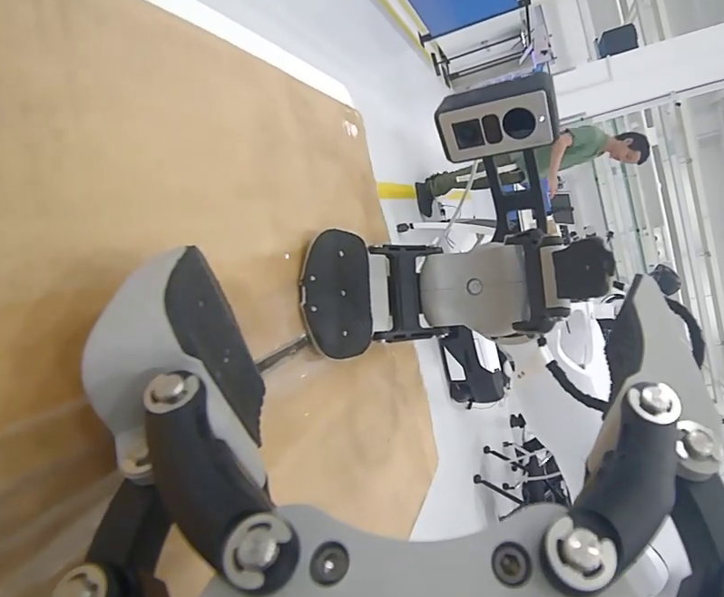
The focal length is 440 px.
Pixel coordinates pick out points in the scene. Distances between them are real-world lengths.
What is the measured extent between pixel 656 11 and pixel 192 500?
899.0cm

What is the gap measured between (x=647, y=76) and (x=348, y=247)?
23.604 ft

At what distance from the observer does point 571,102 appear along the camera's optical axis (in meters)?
5.811

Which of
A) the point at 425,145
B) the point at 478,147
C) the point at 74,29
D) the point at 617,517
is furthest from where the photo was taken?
the point at 425,145

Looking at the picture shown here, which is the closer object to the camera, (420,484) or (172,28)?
(172,28)

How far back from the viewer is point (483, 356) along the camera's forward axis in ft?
9.000

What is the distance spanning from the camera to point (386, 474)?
0.248 metres

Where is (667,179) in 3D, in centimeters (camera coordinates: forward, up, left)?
(720.5, 219.9, -567.2)

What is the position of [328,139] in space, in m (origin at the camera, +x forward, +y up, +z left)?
(0.239, 0.089, 0.018)

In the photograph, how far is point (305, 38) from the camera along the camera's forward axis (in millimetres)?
2000

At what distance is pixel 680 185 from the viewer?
23.118 ft

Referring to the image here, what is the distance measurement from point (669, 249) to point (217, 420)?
9493 mm

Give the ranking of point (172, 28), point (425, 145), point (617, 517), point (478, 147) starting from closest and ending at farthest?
point (617, 517)
point (172, 28)
point (478, 147)
point (425, 145)

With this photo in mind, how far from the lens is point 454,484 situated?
9.242ft

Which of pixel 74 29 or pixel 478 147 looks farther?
pixel 478 147

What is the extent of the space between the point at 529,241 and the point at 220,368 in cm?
15.6

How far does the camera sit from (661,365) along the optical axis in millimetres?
80

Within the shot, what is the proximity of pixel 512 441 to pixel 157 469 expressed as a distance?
14.776 ft

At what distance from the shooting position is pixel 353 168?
262mm

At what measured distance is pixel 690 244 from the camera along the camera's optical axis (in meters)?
7.237

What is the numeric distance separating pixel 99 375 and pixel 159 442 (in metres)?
0.020

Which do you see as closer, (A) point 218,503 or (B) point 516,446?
(A) point 218,503

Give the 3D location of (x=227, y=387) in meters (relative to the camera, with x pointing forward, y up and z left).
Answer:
(0.094, -0.018, 0.027)
